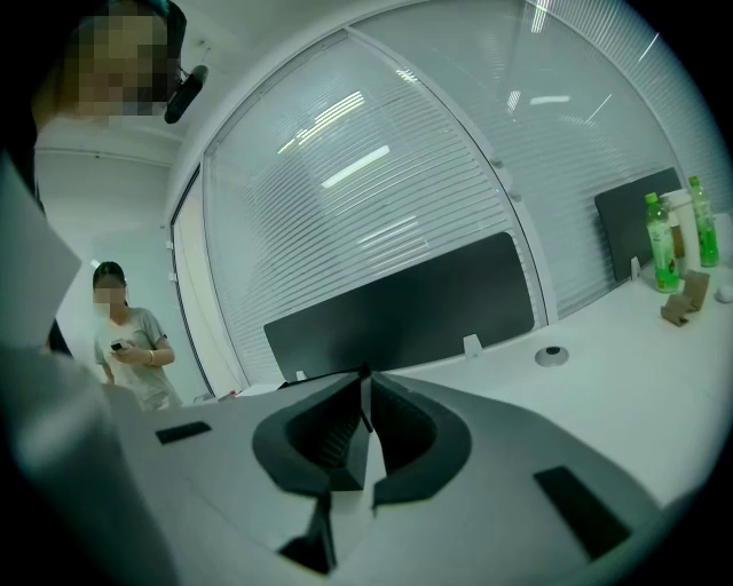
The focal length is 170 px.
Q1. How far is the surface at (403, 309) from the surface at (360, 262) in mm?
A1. 173

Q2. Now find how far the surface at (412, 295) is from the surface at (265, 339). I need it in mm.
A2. 609

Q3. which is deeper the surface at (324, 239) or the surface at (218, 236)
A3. surface at (218, 236)

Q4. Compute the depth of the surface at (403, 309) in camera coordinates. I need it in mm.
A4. 404

